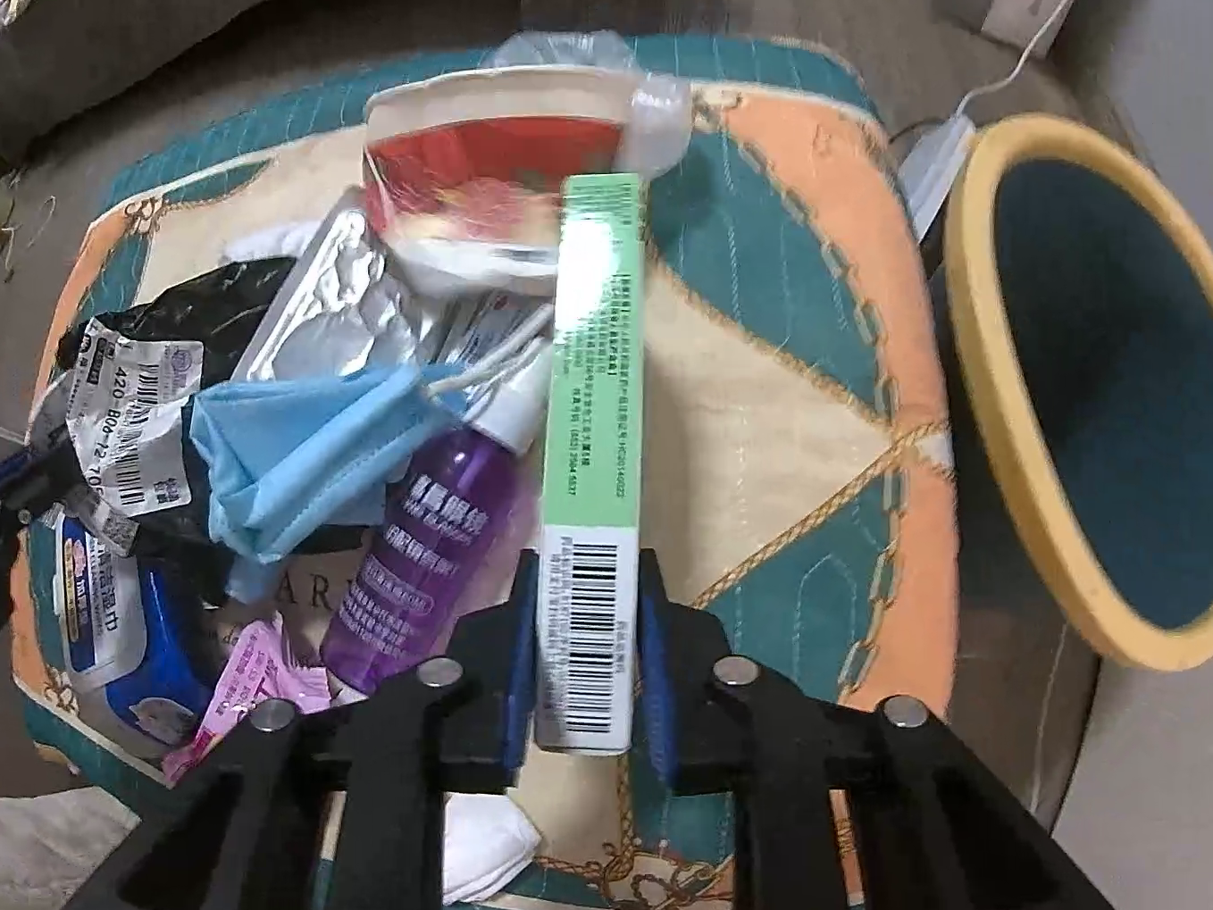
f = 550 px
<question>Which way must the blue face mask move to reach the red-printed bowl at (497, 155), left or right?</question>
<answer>right</answer>
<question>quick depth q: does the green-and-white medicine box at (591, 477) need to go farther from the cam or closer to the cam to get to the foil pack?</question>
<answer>farther</answer>
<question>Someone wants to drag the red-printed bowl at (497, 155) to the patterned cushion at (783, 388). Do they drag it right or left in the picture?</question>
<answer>right</answer>
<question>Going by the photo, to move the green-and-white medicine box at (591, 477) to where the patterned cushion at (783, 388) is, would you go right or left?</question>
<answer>right</answer>
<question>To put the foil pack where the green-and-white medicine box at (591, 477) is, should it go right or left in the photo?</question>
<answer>right</answer>
